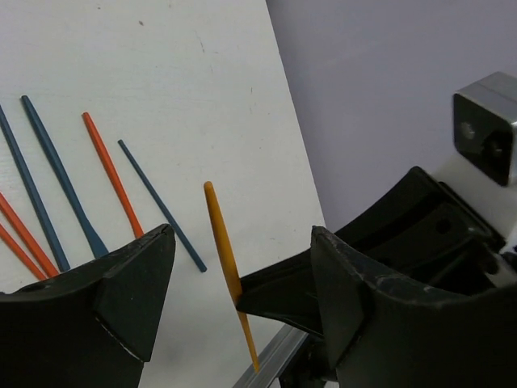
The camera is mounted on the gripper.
- How far are you from the thin orange utensil seen at (98, 141)? Measure from the fingertips. (in centimeters) A rough figure will do. Number only.
= 23
